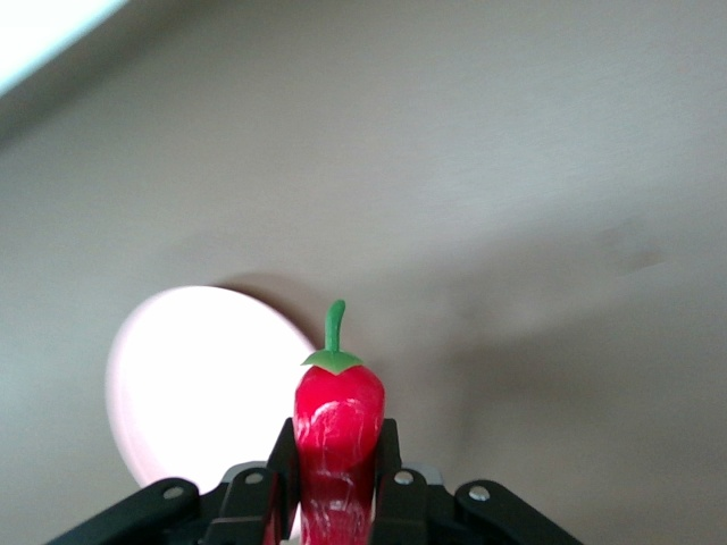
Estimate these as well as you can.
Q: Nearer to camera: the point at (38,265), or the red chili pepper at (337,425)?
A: the red chili pepper at (337,425)
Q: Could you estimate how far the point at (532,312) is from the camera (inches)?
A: approximately 10.4 inches
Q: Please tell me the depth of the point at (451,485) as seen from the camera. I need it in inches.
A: approximately 11.9 inches
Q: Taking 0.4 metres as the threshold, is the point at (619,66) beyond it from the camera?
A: no
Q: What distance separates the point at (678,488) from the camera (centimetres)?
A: approximately 25.5 centimetres
